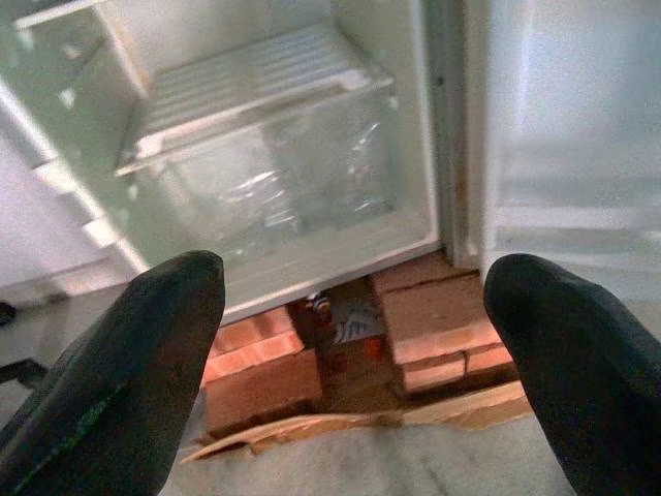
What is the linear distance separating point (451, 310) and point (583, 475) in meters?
0.56

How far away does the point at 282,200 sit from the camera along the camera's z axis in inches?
26.08

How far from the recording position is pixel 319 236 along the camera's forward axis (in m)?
0.70

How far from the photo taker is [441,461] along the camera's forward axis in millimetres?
657

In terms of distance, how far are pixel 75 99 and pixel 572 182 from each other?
569mm

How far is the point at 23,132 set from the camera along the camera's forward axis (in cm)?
39.4

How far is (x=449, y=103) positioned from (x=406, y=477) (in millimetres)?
546

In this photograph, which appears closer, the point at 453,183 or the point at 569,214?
the point at 569,214

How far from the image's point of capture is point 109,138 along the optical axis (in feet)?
1.75

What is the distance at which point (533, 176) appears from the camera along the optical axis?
1.576ft

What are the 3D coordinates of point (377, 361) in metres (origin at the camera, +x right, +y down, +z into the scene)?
(0.077, 0.209, 0.784)

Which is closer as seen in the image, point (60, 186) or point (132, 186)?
point (60, 186)

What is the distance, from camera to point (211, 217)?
668mm

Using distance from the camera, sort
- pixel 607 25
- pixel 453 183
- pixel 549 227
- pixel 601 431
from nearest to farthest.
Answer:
pixel 601 431, pixel 607 25, pixel 549 227, pixel 453 183

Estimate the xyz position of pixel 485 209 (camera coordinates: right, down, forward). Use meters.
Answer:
(0.154, -0.040, 0.433)

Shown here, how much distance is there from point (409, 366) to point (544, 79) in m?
0.42

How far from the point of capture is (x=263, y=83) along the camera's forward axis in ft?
1.83

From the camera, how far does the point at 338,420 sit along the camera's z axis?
0.69m

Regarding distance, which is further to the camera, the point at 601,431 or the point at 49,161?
the point at 49,161

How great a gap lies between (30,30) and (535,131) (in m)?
0.53

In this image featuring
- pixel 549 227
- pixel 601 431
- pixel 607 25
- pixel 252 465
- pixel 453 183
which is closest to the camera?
pixel 601 431

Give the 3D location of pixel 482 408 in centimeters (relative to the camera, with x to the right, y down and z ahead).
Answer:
(23.5, 25.6, 67.4)

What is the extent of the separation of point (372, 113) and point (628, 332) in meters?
0.56
